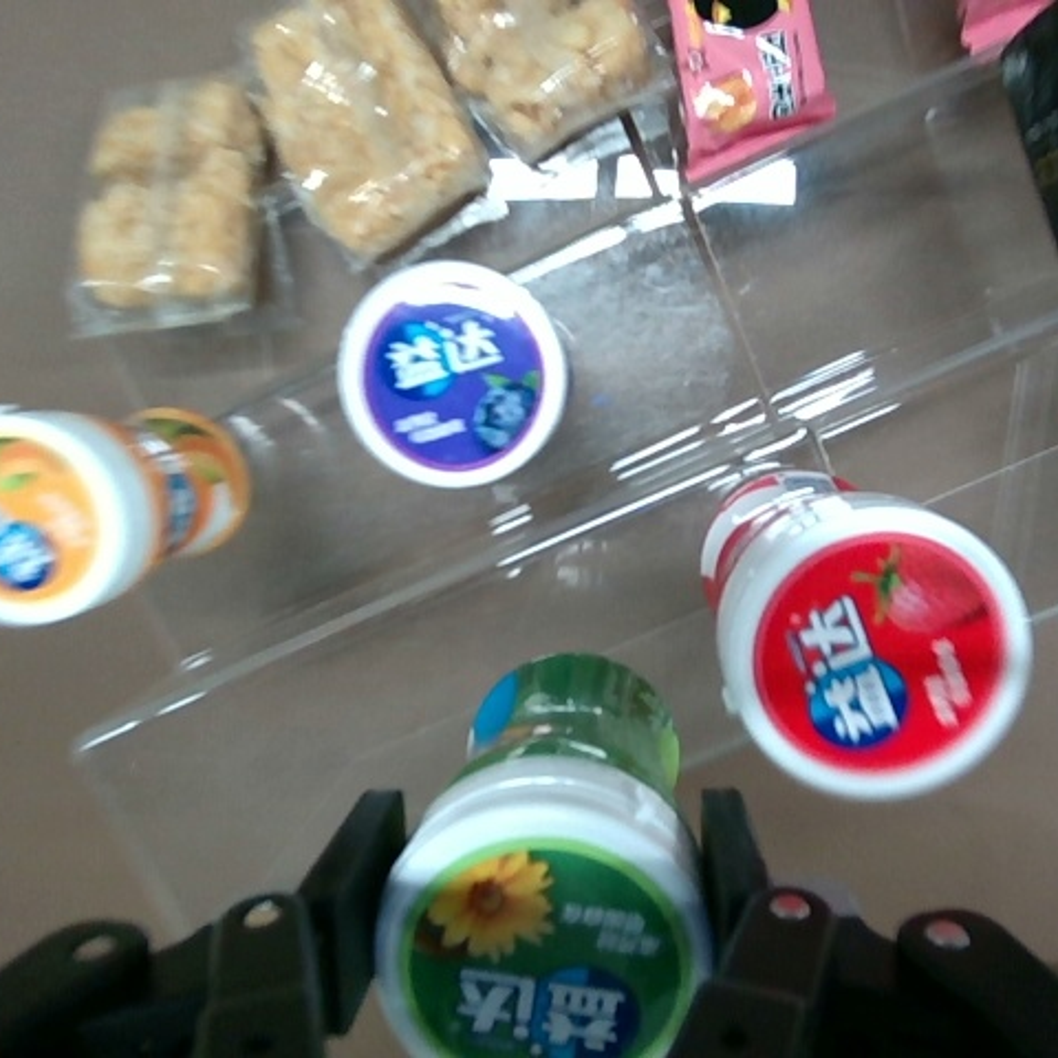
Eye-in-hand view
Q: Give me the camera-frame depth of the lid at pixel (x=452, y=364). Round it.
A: Depth: 21 cm.
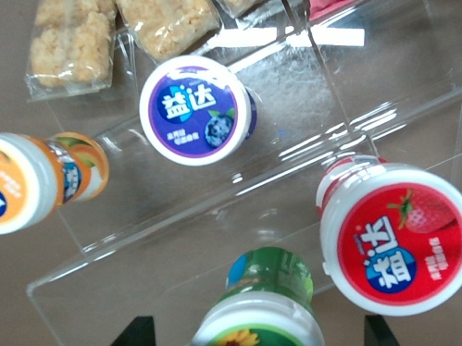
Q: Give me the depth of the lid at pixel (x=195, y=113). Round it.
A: Depth: 18 cm.
